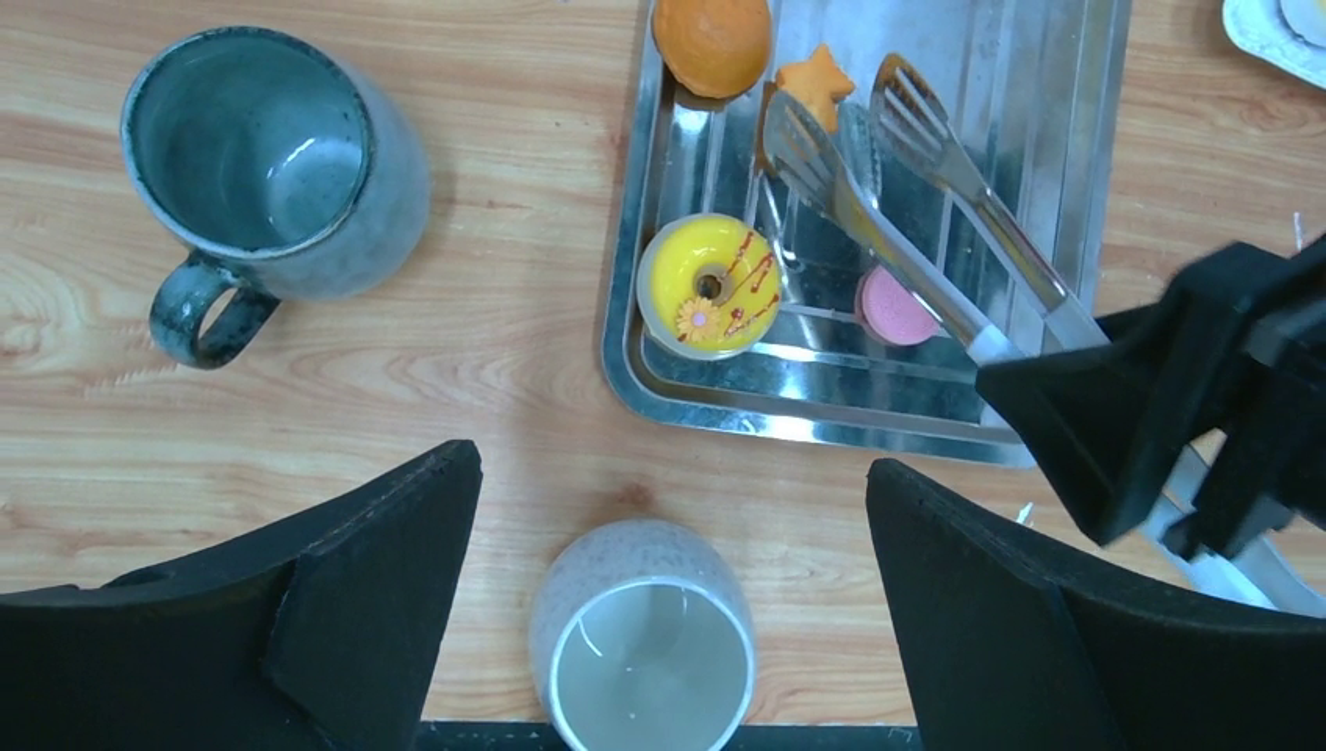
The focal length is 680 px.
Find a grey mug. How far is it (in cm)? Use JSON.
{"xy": [274, 165], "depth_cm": 30.1}
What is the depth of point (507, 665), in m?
0.33
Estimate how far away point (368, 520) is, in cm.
9.8
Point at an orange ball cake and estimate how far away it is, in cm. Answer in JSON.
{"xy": [712, 39], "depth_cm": 31.0}
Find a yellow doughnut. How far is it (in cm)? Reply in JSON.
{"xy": [712, 285], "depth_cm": 31.3}
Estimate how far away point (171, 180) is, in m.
0.25
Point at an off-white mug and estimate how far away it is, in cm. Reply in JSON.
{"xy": [646, 657], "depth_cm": 32.5}
